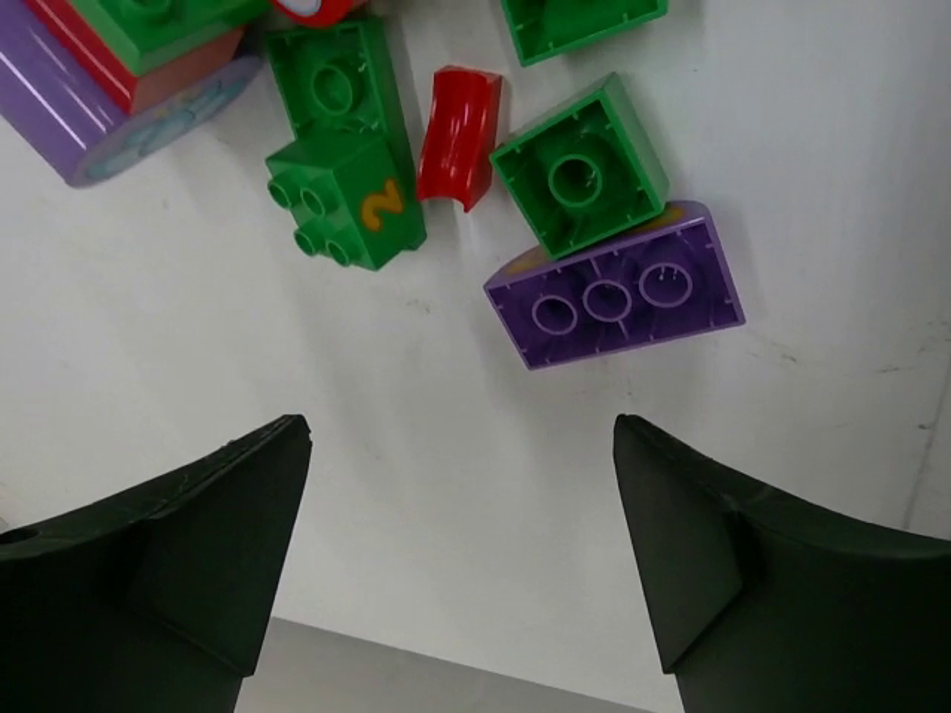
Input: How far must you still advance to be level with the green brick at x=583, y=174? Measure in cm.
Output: 5 cm from the fingertips.
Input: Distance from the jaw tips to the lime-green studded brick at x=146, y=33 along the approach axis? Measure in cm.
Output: 4 cm forward.
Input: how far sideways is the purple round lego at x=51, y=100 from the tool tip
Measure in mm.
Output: Looks like 90 mm to the left.
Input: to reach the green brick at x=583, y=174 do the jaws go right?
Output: yep
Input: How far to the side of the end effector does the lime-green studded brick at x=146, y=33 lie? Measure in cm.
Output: Close to 6 cm to the left.
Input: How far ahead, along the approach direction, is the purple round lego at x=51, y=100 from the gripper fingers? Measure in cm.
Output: Close to 5 cm.
